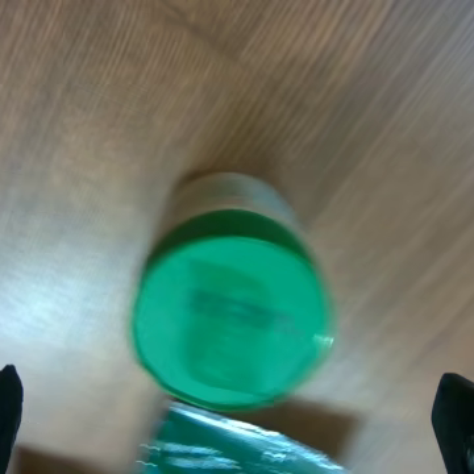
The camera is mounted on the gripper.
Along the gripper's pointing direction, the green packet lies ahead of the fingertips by 112 millimetres.
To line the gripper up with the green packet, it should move 13 millimetres to the left and 153 millimetres down.
